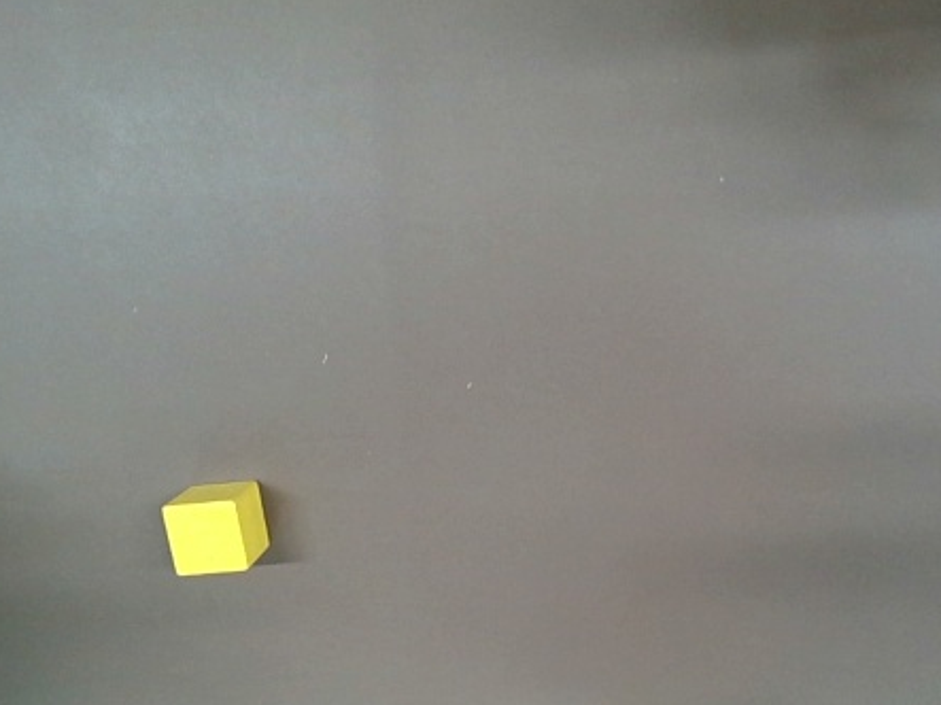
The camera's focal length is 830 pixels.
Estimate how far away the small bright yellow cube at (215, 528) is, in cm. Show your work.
Physical size ≈ 6.2 cm
Opposite edges: (168, 537), (264, 519)
Size in the image = √((264 − 168)² + (537 − 519)²) = 98 px
Depth = focal length × physical size / size in the image = 830 × 6.2 / 98 = 52.5 cm
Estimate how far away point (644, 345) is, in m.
0.551
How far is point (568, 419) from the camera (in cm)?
56.5
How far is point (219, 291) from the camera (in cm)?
54.5
